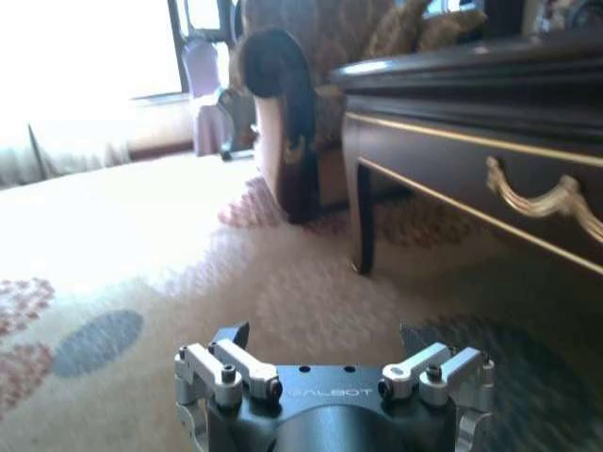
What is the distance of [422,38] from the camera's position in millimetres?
1524
